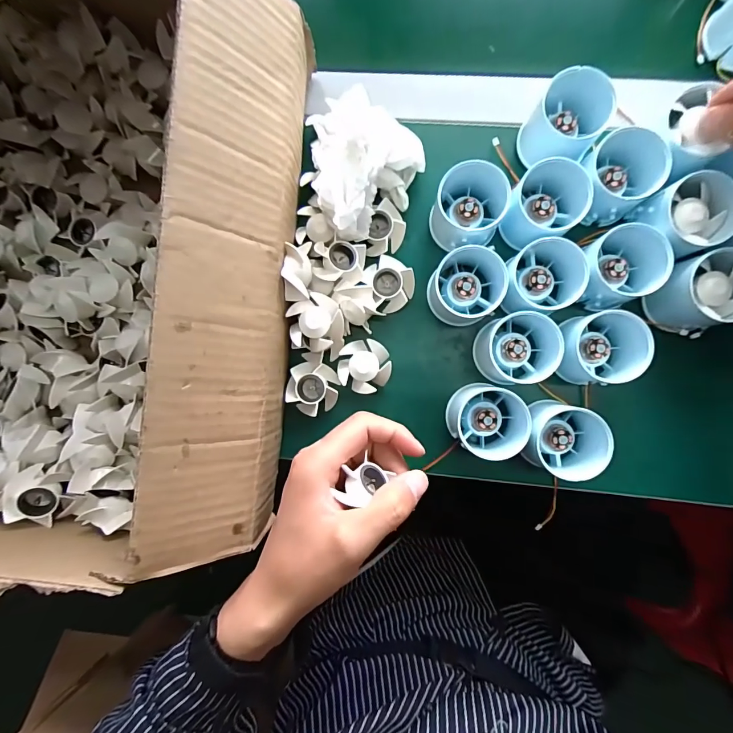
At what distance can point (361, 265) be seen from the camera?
1.059 feet

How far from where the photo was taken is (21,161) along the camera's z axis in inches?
13.10

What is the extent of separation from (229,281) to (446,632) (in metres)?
0.406

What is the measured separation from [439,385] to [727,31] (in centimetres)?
35.2

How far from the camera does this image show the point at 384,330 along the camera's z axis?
0.337 metres

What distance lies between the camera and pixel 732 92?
0.251 meters

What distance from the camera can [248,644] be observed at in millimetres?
242

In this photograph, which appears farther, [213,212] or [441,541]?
[441,541]

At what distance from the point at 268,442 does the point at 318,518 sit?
0.284 feet

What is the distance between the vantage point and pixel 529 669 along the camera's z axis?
0.419 m

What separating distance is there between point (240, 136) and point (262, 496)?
0.814 feet

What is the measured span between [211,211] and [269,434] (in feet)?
0.522

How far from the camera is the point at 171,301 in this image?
0.232m

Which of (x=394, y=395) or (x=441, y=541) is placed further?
(x=441, y=541)

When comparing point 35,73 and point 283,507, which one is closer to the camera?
point 283,507

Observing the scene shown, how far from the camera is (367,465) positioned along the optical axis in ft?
0.847

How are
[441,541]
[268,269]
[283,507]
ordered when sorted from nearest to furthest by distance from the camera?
[283,507] → [268,269] → [441,541]

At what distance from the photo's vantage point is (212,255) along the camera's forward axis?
0.250m

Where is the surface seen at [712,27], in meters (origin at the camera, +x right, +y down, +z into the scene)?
(0.277, -0.272, 0.319)

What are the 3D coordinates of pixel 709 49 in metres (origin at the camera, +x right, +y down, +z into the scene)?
(0.277, -0.256, 0.322)

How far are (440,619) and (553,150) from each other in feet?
1.490

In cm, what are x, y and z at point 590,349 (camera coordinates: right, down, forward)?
(16.8, -1.3, 29.9)

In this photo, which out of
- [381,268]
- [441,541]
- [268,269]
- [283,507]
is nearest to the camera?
[283,507]
